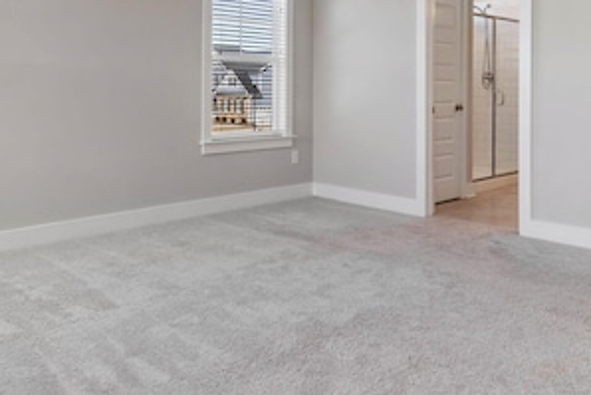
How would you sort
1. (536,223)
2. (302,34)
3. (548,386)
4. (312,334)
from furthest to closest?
(302,34) → (536,223) → (312,334) → (548,386)

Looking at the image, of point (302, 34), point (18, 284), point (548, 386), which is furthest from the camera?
point (302, 34)

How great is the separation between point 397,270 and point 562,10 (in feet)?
7.47

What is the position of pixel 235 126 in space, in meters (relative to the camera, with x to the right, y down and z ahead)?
(-0.57, -0.68, 5.74)

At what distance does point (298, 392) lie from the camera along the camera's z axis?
2.37m

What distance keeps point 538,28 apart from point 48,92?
3606 millimetres

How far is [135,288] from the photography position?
138 inches

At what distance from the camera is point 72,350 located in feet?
8.89

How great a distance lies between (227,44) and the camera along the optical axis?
5471 mm

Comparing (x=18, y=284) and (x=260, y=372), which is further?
(x=18, y=284)

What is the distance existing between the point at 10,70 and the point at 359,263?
2663mm

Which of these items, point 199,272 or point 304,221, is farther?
point 304,221

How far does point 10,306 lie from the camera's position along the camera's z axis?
3.20 metres

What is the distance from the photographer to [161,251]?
169 inches

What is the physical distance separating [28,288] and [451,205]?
13.0 feet

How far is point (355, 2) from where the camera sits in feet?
18.8

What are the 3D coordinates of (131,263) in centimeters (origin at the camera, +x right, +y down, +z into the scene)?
(-104, 40, 400)

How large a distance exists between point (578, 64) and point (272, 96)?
277 centimetres

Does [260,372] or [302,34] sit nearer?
[260,372]

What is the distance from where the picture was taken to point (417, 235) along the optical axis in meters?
4.82

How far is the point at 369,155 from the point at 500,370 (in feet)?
11.4

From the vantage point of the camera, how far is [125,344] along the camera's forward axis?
2.78 m

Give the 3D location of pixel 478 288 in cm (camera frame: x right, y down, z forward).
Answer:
(102, 49, 357)
